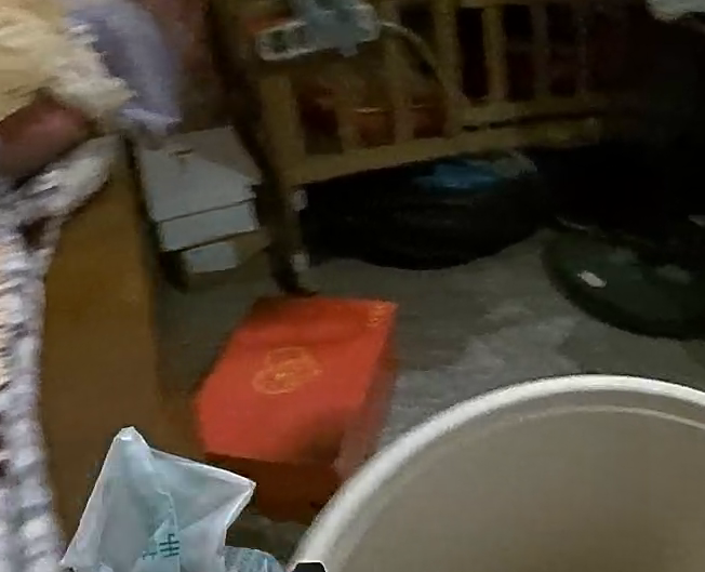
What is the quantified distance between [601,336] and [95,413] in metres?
0.887

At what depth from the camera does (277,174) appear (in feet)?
3.509

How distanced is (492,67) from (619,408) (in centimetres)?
88.3

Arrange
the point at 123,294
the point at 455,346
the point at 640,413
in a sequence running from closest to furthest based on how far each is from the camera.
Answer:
the point at 640,413, the point at 123,294, the point at 455,346

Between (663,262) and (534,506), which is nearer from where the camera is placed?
(534,506)

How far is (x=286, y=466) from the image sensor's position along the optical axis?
2.366 feet

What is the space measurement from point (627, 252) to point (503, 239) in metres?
0.231

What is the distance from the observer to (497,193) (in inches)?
44.69

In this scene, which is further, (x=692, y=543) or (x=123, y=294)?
(x=123, y=294)

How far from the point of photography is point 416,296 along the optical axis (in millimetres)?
1131

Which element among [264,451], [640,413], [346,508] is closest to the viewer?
[346,508]

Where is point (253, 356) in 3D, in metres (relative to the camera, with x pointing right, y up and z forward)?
(-0.129, -0.092, 0.865)

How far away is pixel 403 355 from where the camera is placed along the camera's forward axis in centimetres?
101.6

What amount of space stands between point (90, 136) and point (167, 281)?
2.115 feet

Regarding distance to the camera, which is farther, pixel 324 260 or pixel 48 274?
pixel 324 260

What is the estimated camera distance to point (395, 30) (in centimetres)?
97.2

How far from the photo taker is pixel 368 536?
24.6 cm

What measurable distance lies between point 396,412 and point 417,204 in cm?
37.2

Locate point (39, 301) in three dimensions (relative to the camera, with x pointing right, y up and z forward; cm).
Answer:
(-19.7, -0.5, 39.2)

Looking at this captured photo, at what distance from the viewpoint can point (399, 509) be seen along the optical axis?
10.29 inches

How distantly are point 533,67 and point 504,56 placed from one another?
6.2cm

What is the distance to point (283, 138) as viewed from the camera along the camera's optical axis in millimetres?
1027

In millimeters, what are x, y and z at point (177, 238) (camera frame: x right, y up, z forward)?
(-293, 85, 1114)
